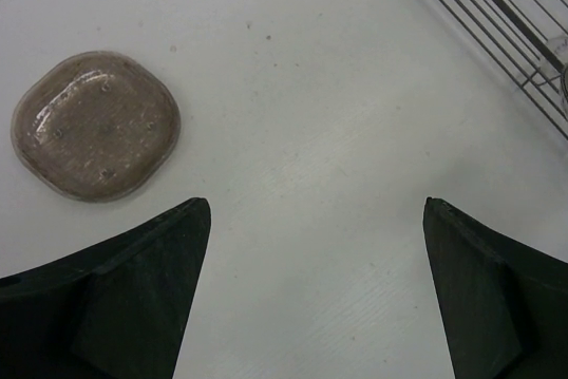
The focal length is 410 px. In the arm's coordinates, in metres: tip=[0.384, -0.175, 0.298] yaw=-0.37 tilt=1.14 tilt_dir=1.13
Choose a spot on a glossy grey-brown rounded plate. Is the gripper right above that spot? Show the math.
Glossy grey-brown rounded plate: at (94, 128)
Where the gripper would land: (281, 246)
Error right in the picture ~ -0.191 m
Error up in the picture ~ 0.115 m
Picture right, in the arm's axes = (cos(yaw), sin(yaw)) = (cos(-0.37), sin(-0.37)) = (0.932, -0.362)
Picture up, in the arm's axes = (-sin(yaw), cos(yaw)) = (0.362, 0.932)
Move = error right * picture right + error up * picture up = -0.191 * (0.932, -0.362) + 0.115 * (0.362, 0.932) = (-0.136, 0.176) m
Target = tip + move = (0.384, -0.175) + (-0.136, 0.176) = (0.248, 0.001) m
Length of the move = sqrt((-0.136)**2 + 0.176**2) = 0.222 m
Lined up (within 0.02 m)? 0.222 >= 0.02, so no
